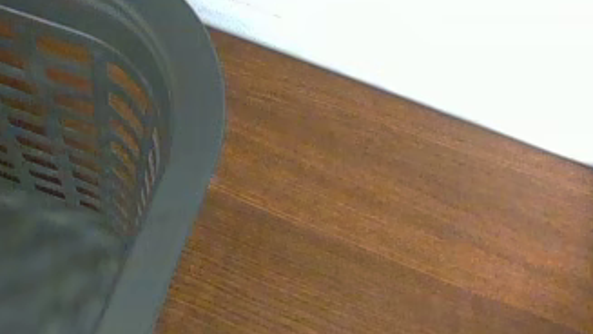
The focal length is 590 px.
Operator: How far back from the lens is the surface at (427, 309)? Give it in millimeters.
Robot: 489 mm.
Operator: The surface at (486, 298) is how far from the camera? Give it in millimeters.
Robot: Estimated at 503 mm.
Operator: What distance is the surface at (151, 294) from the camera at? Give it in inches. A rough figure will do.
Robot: Roughly 7 in from the viewpoint.
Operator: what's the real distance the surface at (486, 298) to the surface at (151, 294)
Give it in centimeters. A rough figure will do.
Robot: Estimated: 39 cm.
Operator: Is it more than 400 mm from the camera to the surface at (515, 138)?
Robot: yes
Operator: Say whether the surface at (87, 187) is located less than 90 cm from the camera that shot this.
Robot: yes
